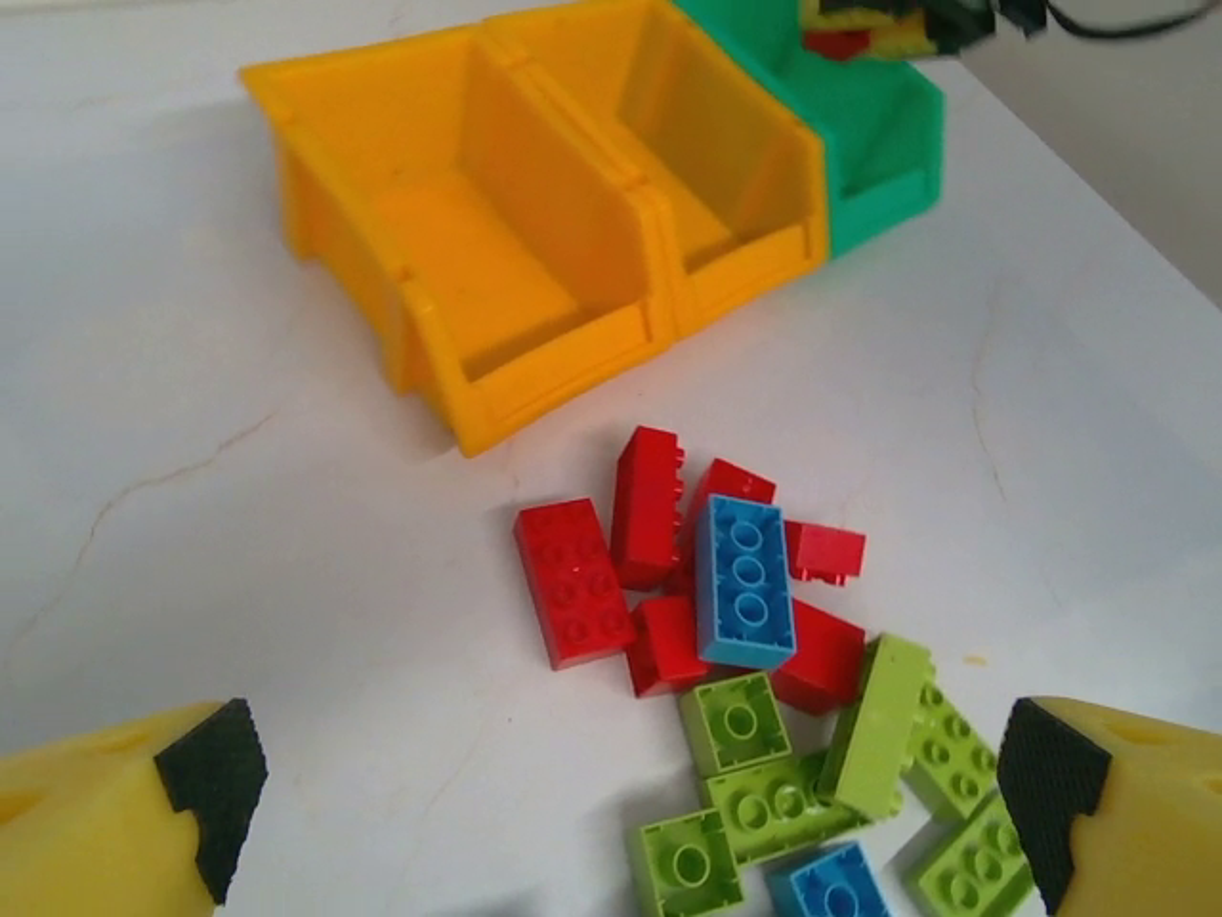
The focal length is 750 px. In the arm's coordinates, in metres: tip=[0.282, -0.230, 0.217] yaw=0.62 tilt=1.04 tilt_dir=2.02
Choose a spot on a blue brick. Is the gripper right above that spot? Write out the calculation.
Blue brick: pixel (745, 610)
Going straight down, the gripper lands at: (468, 861)
Gap right in the image: about 0.093 m
Gap up in the image: about 0.084 m
Image right, in the arm's axes = (cos(yaw), sin(yaw)) = (cos(0.62), sin(0.62)) = (0.814, 0.581)
Image up, in the arm's axes = (-sin(yaw), cos(yaw)) = (-0.581, 0.814)
Move = gap right * image right + gap up * image up = 0.093 * (0.814, 0.581) + 0.084 * (-0.581, 0.814) = (0.027, 0.122) m
Target = tip + move = (0.282, -0.230) + (0.027, 0.122) = (0.309, -0.108) m
Distance to move = sqrt(0.027^2 + 0.122^2) = 0.125 m
Lined up (within 0.02 m)? 0.125 >= 0.02, so no
